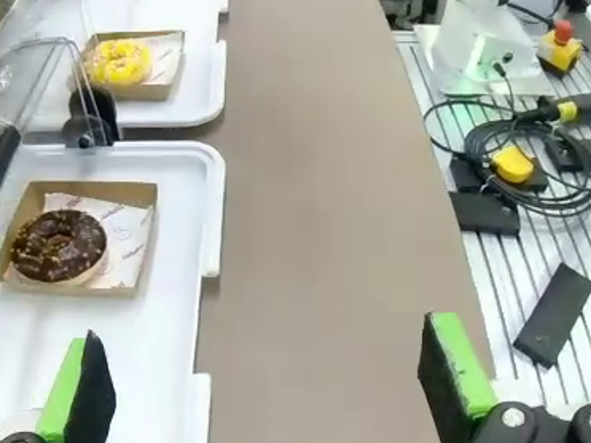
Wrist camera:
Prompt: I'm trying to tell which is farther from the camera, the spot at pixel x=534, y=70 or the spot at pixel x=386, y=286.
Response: the spot at pixel x=534, y=70

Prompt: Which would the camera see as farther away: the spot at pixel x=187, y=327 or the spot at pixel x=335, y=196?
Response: the spot at pixel x=335, y=196

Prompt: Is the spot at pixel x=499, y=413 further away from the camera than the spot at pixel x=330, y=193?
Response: no

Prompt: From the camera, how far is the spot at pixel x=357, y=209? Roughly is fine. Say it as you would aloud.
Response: six hundred four millimetres

